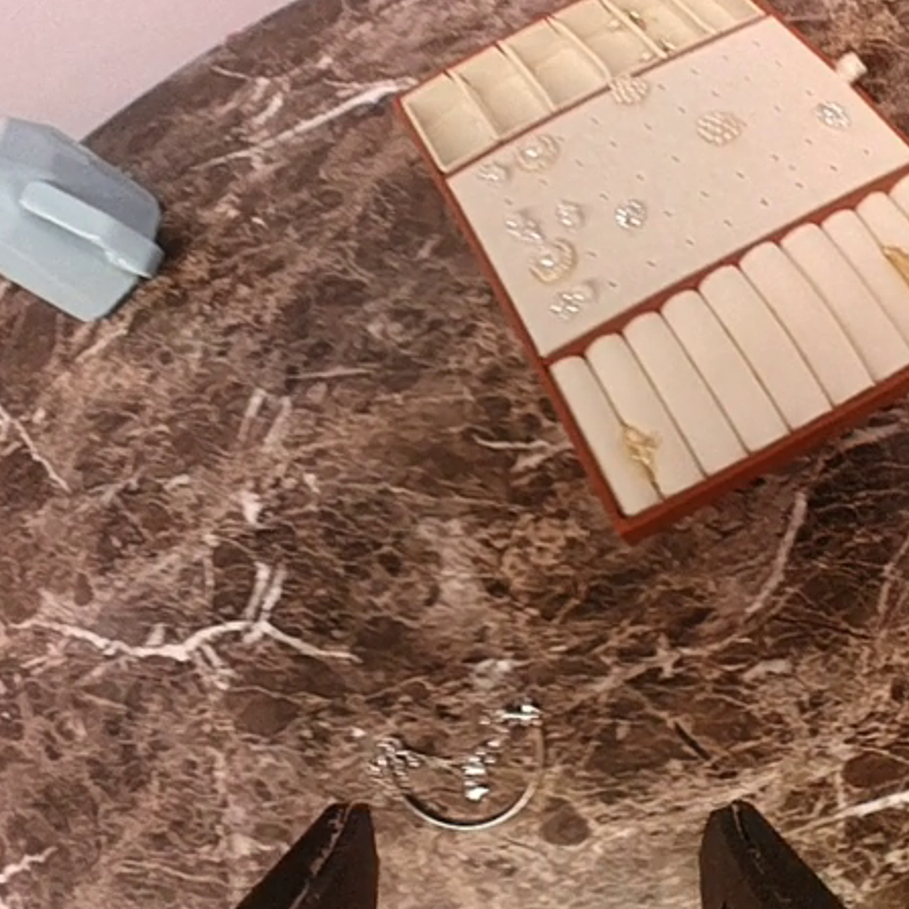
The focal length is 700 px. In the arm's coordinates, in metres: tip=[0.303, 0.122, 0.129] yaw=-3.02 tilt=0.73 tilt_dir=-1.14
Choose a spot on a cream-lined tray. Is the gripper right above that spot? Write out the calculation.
Cream-lined tray: at (729, 261)
Where the gripper would land: (642, 742)
Gap right in the picture ≈ 0.037 m
Gap up in the picture ≈ 0.147 m
Picture right, in the arm's axes = (cos(yaw), sin(yaw)) = (cos(-3.02), sin(-3.02)) = (-0.993, -0.121)
Picture up, in the arm's axes = (-sin(yaw), cos(yaw)) = (0.121, -0.993)
Move = gap right × picture right + gap up × picture up = 0.037 × (-0.993, -0.121) + 0.147 × (0.121, -0.993) = (-0.019, -0.150) m
Goal = tip + move = (0.303, 0.122) + (-0.019, -0.150) = (0.284, -0.028) m
Distance to move = √((-0.019)² + (-0.150)²) = 0.151 m
Lined up (within 0.02 m)? 0.151 ≥ 0.02, so no
